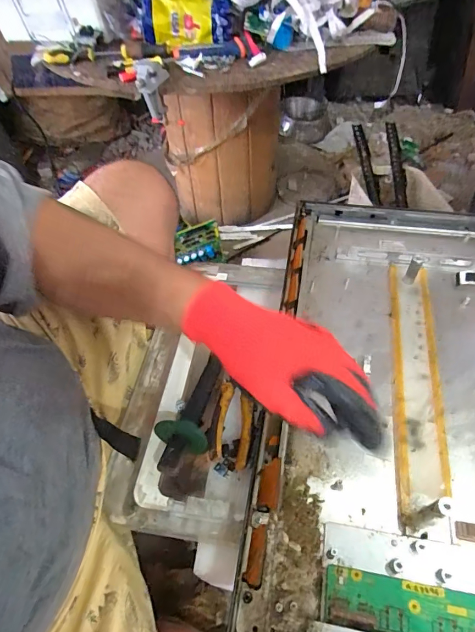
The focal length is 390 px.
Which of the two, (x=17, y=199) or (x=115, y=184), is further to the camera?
(x=115, y=184)

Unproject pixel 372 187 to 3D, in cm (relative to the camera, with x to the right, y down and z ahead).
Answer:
(36.7, -34.8, 106.0)

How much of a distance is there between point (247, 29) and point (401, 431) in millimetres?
666

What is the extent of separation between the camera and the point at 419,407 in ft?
1.462

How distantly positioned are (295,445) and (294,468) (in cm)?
2.6

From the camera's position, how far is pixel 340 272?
588mm

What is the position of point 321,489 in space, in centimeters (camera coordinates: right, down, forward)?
(8.9, 18.4, 40.3)

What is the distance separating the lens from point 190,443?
1.413ft

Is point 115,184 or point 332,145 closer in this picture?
point 115,184

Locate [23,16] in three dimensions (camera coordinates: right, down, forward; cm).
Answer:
(-39.8, -55.8, 74.4)

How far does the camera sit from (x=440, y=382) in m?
0.469

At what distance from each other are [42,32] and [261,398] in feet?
2.803

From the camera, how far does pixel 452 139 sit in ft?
4.524

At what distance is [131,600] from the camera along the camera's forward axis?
0.366 m

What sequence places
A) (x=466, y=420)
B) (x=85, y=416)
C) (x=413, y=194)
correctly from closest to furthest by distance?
(x=85, y=416) → (x=466, y=420) → (x=413, y=194)

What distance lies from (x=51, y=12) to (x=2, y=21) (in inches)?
4.49

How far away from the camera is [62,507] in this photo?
0.295 metres

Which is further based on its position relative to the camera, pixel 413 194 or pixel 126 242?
pixel 413 194

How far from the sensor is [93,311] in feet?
1.258

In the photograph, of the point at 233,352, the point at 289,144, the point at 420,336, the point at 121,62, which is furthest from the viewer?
the point at 289,144

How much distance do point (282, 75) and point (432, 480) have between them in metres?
0.622

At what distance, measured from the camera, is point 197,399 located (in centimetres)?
46.8

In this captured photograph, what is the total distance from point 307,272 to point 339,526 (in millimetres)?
349
